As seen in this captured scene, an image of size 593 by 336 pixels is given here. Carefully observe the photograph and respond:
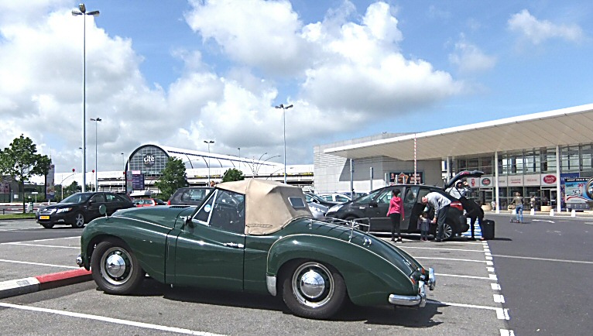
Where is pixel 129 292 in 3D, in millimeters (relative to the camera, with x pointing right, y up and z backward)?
(-2098, -1563, -6160)

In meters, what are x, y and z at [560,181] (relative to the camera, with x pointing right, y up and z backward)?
(20.97, -1.08, -38.97)

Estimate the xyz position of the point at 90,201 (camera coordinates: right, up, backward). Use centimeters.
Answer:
(-829, -136, -1977)

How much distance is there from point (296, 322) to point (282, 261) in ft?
2.12

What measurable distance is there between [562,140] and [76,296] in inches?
1529

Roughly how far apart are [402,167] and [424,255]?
154 feet

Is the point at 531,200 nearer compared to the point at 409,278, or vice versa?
the point at 409,278

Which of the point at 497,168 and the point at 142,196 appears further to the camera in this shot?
the point at 142,196

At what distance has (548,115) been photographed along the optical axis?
110 feet

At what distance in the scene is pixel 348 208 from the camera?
15188 millimetres

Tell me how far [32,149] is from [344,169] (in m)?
38.1

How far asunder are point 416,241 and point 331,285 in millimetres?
9314

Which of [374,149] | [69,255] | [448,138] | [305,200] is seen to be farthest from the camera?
[374,149]

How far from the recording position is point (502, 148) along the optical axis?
138ft

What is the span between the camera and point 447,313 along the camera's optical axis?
562 cm

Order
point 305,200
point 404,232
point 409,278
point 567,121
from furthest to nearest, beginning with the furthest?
point 567,121 → point 404,232 → point 305,200 → point 409,278

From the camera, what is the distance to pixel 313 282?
522 cm

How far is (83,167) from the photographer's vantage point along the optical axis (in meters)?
29.4

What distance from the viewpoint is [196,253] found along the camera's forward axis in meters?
5.74

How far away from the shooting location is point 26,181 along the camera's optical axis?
32.7 meters

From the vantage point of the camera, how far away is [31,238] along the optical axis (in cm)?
1407

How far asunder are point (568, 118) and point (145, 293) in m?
34.2

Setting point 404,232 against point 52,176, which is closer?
point 404,232
